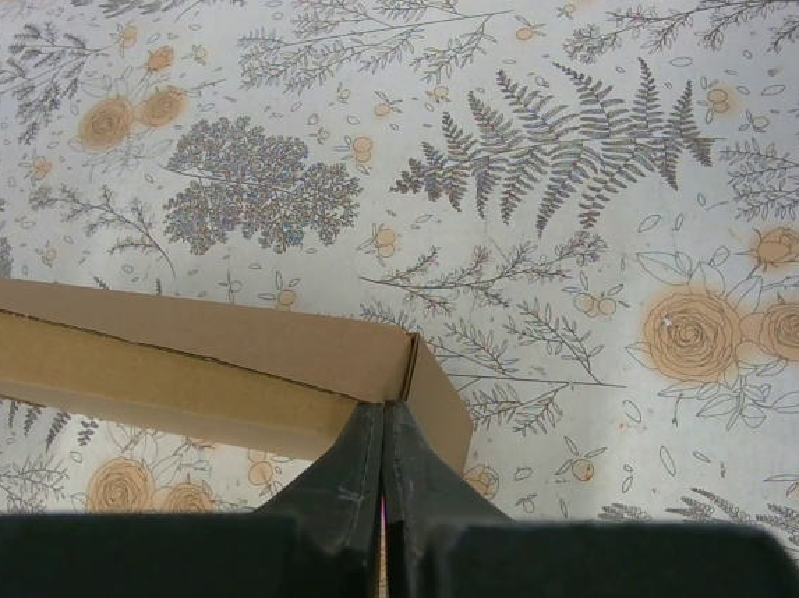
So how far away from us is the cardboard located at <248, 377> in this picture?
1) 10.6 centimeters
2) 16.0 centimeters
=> 2
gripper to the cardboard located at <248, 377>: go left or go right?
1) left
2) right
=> 1
